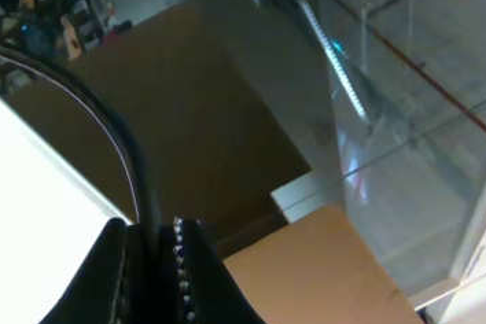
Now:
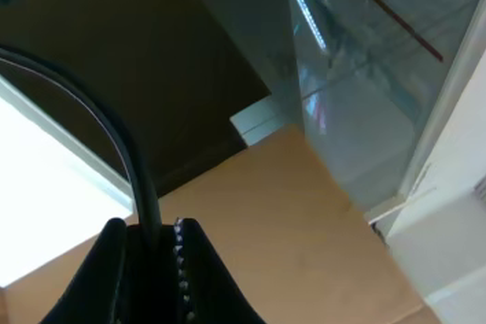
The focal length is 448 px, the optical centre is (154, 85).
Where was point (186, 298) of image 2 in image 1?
on the gripper
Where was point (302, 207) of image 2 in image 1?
[346, 289]
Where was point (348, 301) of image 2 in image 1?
out of view
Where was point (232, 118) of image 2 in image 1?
[273, 193]
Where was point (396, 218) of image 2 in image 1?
[448, 304]
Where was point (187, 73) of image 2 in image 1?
[225, 141]
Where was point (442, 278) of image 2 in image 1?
out of view
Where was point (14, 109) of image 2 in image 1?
[62, 177]
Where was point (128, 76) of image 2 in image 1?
[166, 142]
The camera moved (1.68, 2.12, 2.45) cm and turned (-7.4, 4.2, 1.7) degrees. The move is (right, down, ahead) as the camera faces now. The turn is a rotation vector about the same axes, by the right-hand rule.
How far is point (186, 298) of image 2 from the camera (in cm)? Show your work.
Match in image 1: it moves with the camera, so can't triangulate
Depth ~ 6.1 cm
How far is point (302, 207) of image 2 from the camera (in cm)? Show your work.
Match in image 1: (346, 289)
Lens distortion: small
Without the rotation = (346, 289) rotated by (7.4, -4.2, -1.7) degrees = (305, 213)
Shift in y = 213 - 207 = 6 px, too small to triangulate
Depth ~ 89.7 cm
